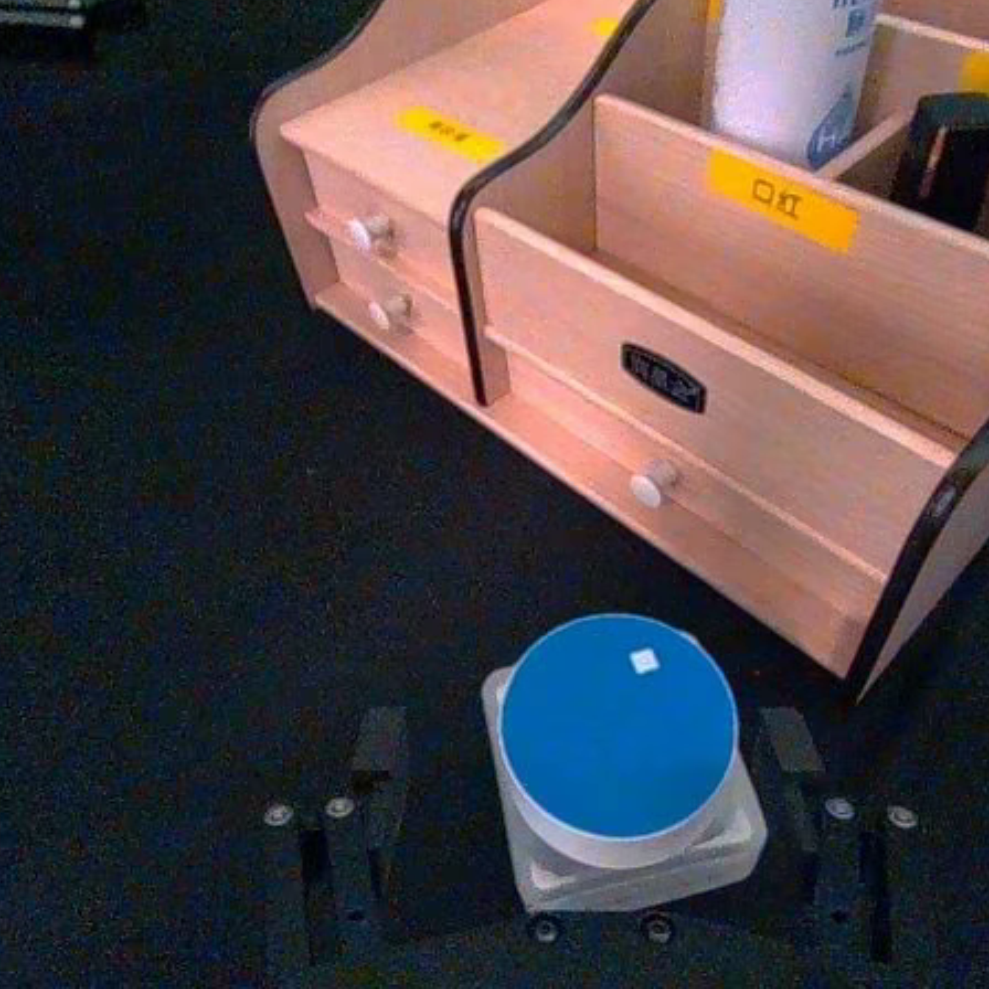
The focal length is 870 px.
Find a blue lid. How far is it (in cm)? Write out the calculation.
Position in the image: (619, 722)
Opposite edges: (536, 644), (700, 807)
Size in the image = sqrt((700 - 536)^2 + (807 - 644)^2) = 231 px
Real size ≈ 5.0 cm
Distance from the camera = focal length * real size / size in the image = 870 * 5.0 / 231 = 18.8 cm
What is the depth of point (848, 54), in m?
0.24
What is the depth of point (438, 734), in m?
0.25
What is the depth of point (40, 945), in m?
0.22
